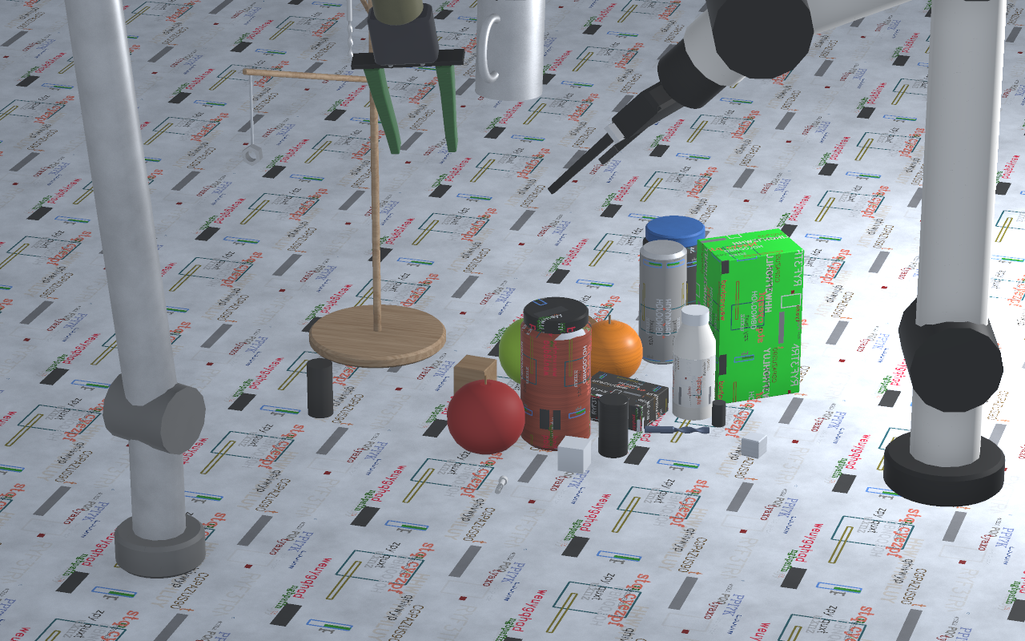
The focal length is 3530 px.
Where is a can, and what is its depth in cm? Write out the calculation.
Position in the image: (661, 298)
Endpoints: (661, 364), (663, 240)
Span in the image = √((663 − 661)² + (364 − 240)²) = 124 px
Real span ≈ 14.1 cm
Depth = focal length × real span / span in the image = 3530 × 14.1 / 124 = 401.4 cm
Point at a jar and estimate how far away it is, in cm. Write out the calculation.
Position in the image: (555, 371)
Endpoints: (556, 297), (556, 450)
Span in the image = 450 − 297 = 153 px
Real span ≈ 16.4 cm
Depth = focal length × real span / span in the image = 3530 × 16.4 / 153 = 378.4 cm
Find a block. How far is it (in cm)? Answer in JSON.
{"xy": [753, 445], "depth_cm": 376.6}
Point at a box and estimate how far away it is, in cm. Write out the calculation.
Position in the image: (753, 312)
Endpoints: (749, 232), (749, 399)
Span in the image = 399 − 232 = 167 px
Real span ≈ 18.5 cm
Depth = focal length × real span / span in the image = 3530 × 18.5 / 167 = 391.0 cm
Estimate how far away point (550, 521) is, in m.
3.634
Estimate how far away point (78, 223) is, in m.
4.397
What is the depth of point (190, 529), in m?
3.539
